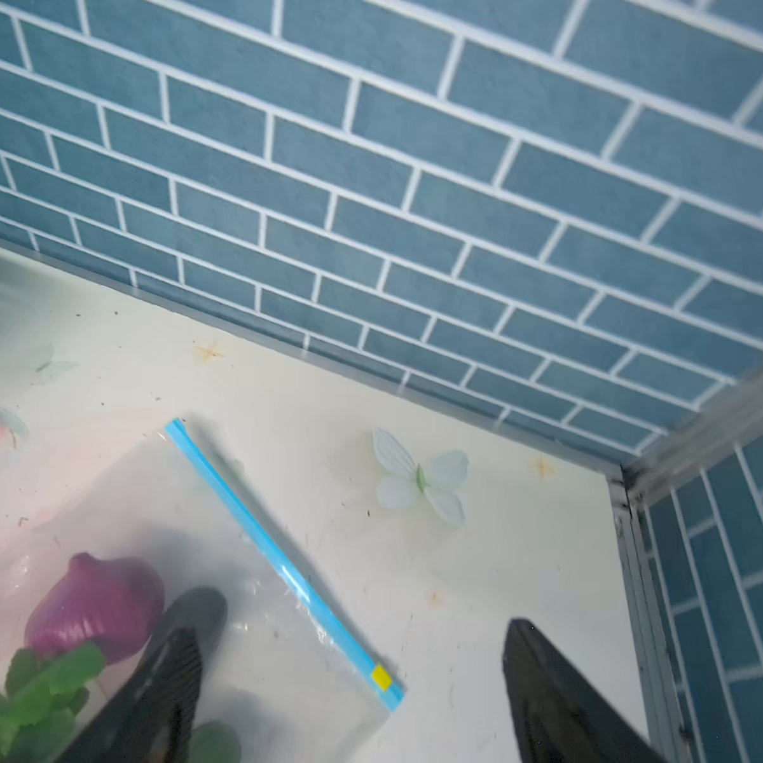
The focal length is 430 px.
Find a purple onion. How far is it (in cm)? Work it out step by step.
Location: (98, 611)
Edges: (42, 600), (161, 617)
Span in the image = √((161 - 42)² + (617 - 600)²) = 120 px
True span ≈ 7.9 cm
Depth = focal length × true span / span in the image = 430 × 7.9 / 120 = 28.3 cm
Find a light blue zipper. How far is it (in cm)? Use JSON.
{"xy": [253, 522], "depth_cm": 35.8}
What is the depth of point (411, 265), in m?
0.41
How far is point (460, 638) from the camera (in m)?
0.35
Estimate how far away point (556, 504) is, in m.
0.45
